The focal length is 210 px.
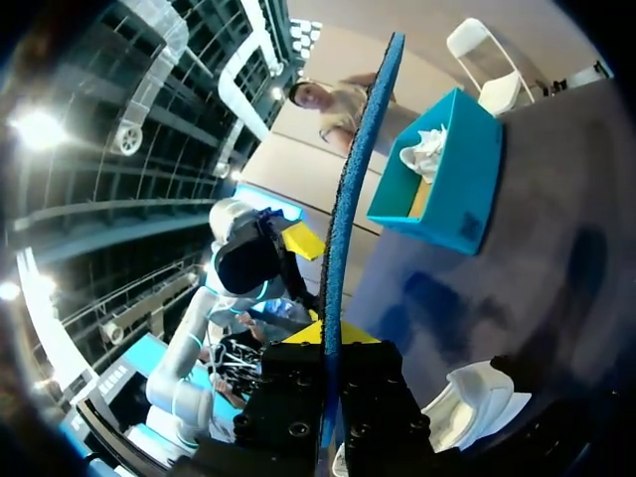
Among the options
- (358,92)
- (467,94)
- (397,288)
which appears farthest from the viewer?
(358,92)

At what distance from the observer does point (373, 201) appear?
646mm

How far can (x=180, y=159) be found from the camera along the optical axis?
354.0 cm

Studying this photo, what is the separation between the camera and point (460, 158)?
283mm

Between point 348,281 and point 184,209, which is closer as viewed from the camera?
point 348,281

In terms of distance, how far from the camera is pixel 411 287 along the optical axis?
0.496 metres

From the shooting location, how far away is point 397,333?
0.467 meters

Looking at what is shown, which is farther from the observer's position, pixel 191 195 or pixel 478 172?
pixel 191 195

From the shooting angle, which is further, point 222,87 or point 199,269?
point 199,269

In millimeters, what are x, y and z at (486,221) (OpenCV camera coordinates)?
(281, -43, 305)

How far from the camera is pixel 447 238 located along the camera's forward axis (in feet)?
1.014

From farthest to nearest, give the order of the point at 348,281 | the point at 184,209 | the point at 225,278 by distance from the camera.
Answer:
the point at 184,209 > the point at 348,281 > the point at 225,278

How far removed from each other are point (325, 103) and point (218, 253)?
112.0 cm

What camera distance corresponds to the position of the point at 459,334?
0.281m

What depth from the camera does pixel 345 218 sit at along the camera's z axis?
0.073 metres

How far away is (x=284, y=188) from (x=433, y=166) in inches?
63.72

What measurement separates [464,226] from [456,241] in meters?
0.031

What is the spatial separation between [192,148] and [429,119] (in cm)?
524.4

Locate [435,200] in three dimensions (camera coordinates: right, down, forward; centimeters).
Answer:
(15.9, -6.8, 28.9)

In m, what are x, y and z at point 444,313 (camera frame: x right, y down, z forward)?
(0.214, 0.131, 0.342)

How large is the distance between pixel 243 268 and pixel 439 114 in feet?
1.662

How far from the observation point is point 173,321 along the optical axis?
458.3 centimetres

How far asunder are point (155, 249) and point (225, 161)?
2.878 meters
